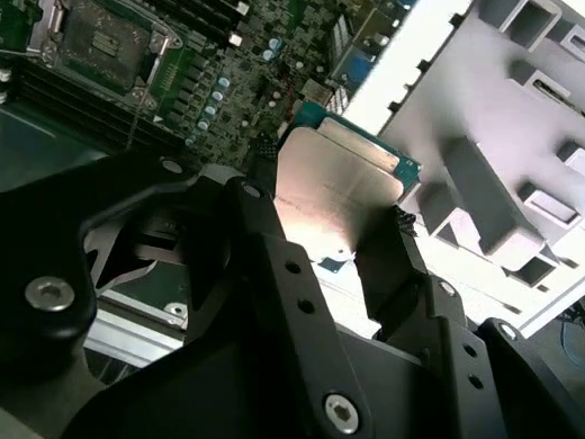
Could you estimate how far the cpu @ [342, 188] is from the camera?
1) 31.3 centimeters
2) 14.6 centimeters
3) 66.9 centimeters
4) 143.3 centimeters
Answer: 2
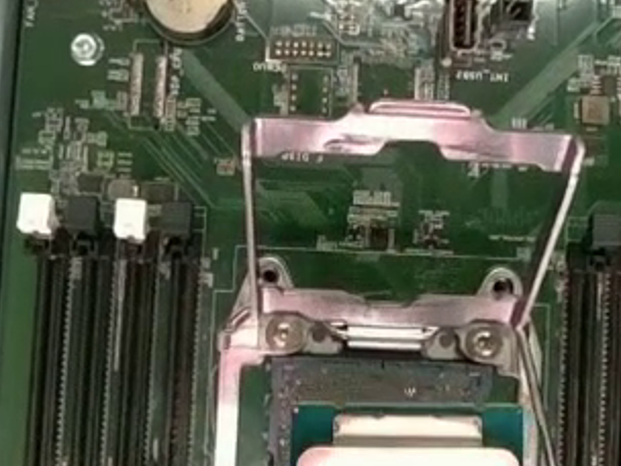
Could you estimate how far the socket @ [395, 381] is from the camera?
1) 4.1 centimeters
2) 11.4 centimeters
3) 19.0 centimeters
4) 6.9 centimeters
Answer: 3
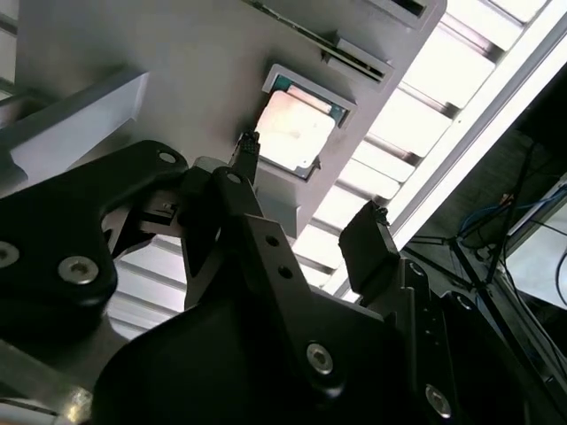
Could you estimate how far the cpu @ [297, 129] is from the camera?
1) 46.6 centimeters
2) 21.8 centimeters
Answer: 2
